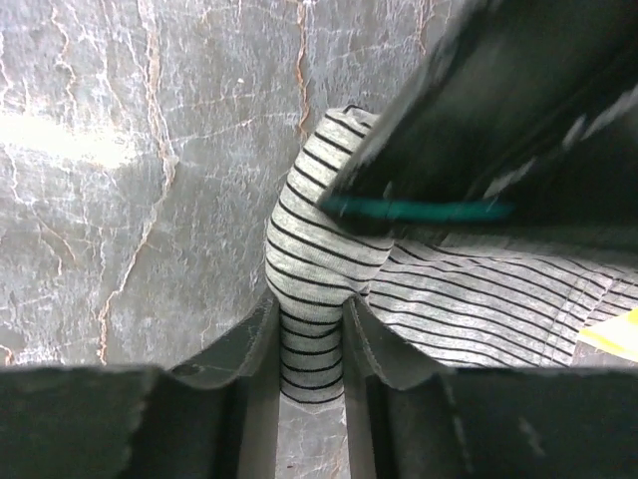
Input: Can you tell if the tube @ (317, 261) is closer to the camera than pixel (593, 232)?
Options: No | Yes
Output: No
